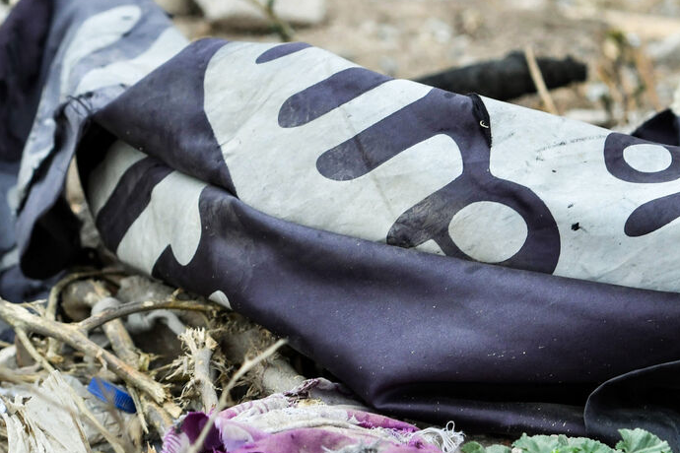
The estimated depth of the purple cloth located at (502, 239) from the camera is 0.586 m.
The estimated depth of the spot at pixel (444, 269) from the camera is 0.586 m.
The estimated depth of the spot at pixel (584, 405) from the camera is 0.591 m.
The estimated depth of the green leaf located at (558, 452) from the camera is 0.543 m.
